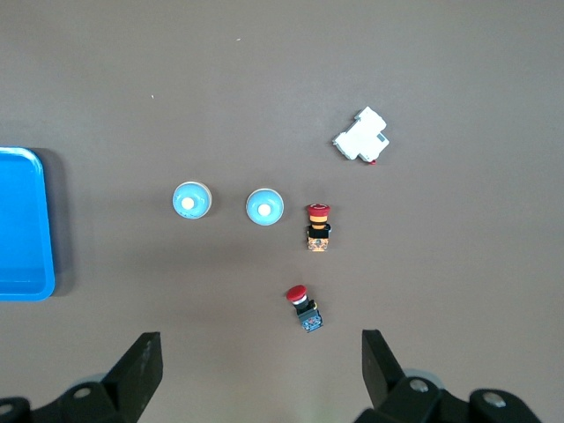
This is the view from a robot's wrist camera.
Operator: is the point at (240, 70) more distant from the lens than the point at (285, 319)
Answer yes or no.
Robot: no
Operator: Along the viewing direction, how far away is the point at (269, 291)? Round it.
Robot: approx. 62 centimetres
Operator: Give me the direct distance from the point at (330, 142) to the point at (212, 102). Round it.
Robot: approx. 20 centimetres
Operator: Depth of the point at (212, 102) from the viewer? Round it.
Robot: approx. 56 centimetres
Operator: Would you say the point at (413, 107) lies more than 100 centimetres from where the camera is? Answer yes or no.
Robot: no
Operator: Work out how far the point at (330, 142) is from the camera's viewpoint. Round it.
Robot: approx. 57 centimetres
